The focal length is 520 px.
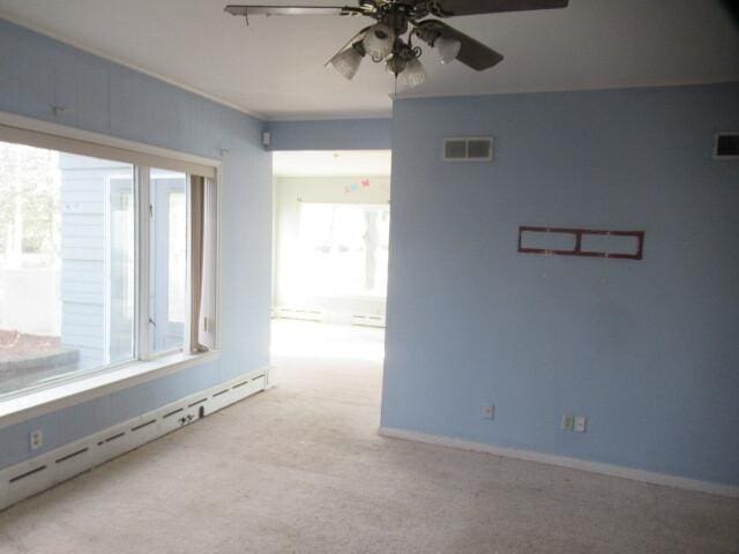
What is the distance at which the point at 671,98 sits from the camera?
3199 mm

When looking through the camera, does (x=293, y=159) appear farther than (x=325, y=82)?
Yes

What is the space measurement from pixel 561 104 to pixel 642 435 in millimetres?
2217

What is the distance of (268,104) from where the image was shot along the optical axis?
13.9 feet

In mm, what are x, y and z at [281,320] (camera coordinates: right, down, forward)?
(-1469, 720, 8672)

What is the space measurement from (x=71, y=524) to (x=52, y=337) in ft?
4.25

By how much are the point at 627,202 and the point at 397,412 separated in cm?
217

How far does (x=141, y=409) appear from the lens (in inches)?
142

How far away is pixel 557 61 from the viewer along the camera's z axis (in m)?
2.93

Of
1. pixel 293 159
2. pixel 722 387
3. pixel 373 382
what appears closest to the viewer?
pixel 722 387

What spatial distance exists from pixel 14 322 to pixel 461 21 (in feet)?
9.97

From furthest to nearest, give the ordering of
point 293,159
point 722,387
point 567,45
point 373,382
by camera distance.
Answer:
point 293,159
point 373,382
point 722,387
point 567,45

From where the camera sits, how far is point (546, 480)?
10.9 ft

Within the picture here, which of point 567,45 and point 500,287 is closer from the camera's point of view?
point 567,45

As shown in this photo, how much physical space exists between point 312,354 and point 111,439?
3194 millimetres

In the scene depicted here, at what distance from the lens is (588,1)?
2.15 metres

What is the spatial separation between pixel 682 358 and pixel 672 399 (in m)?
0.27

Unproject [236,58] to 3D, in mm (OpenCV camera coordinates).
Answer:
(-796, -1305, 3111)

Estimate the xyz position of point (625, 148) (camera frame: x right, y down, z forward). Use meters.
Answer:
(1.62, -0.82, 3.30)

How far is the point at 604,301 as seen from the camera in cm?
339

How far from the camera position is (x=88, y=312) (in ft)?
12.0

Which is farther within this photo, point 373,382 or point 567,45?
point 373,382

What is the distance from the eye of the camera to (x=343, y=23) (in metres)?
2.49
